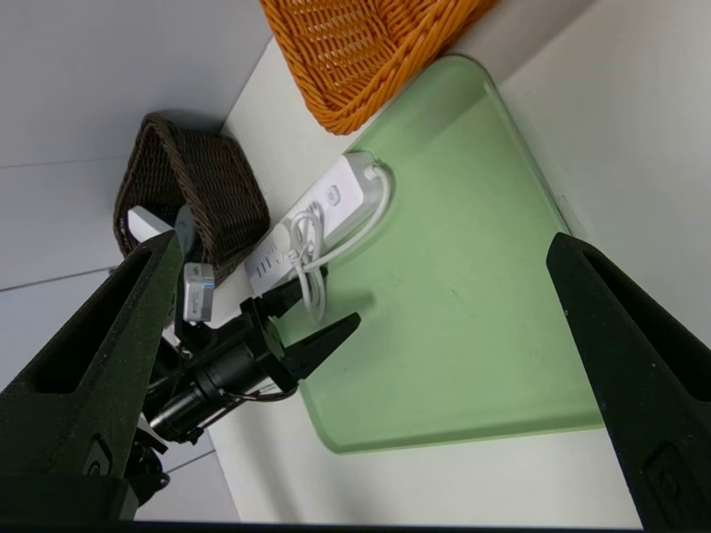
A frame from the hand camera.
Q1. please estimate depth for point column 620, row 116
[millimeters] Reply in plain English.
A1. The z-distance from the camera to point column 620, row 116 is 277 millimeters.

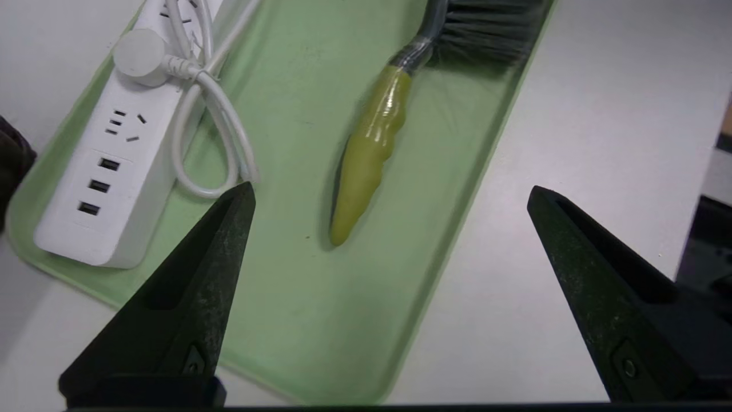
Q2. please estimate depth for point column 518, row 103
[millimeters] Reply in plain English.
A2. The z-distance from the camera to point column 518, row 103 is 258 millimeters.

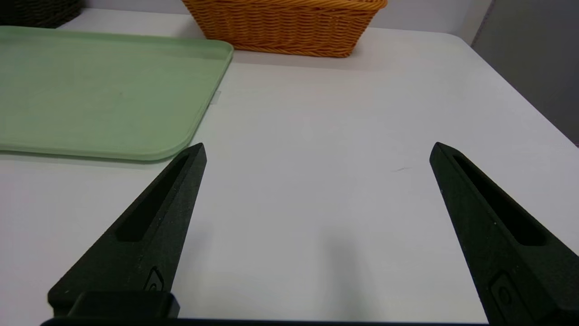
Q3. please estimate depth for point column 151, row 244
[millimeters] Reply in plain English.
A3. The z-distance from the camera to point column 151, row 244 is 72 millimeters.

